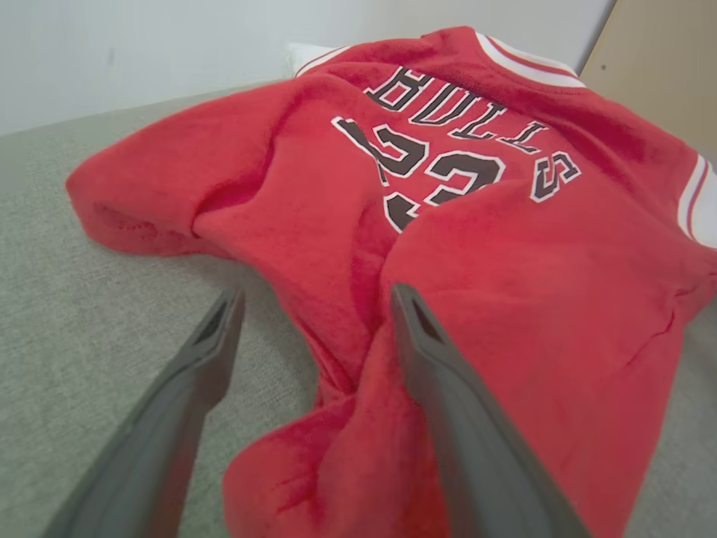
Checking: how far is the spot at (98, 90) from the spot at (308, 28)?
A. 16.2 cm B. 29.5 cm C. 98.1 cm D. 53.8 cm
B.
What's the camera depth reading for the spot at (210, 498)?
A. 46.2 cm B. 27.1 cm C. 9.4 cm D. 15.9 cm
C.
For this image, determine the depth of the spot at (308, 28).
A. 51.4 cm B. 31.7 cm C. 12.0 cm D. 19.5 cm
A.
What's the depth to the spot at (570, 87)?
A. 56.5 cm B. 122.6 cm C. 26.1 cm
C.
